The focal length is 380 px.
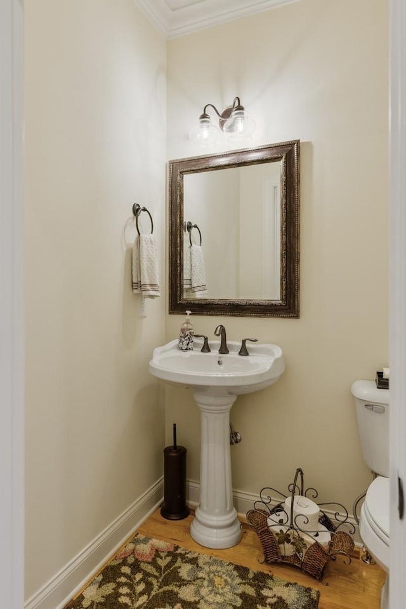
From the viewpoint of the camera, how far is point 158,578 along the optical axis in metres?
1.67

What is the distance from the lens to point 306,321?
201cm

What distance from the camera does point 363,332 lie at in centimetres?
189

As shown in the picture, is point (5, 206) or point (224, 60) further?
point (224, 60)

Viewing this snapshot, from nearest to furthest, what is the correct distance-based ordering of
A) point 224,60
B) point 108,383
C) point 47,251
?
point 47,251, point 108,383, point 224,60

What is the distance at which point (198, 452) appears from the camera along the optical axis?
2.30 m

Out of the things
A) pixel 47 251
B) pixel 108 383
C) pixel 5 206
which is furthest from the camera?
pixel 108 383

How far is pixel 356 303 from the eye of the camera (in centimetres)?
189

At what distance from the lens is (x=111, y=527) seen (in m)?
1.85

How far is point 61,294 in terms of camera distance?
1.54 metres

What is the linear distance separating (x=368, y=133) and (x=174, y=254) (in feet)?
3.93

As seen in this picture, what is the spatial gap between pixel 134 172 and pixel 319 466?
1818mm

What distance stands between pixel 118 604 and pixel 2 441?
1.27 meters

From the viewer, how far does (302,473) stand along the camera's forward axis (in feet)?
6.61

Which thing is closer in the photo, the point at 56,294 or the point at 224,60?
the point at 56,294

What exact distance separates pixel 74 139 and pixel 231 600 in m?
2.00

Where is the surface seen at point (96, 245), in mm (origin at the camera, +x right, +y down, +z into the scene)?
(-483, -268, 1745)

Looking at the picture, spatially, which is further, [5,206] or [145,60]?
[145,60]

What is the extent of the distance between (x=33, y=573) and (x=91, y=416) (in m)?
0.59

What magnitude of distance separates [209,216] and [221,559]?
69.8 inches

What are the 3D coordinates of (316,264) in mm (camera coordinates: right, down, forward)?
(587, -206, 1979)

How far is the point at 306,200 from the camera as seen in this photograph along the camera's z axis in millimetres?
2002

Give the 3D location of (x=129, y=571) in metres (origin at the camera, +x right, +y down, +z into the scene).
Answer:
(-0.33, 1.19, 1.71)
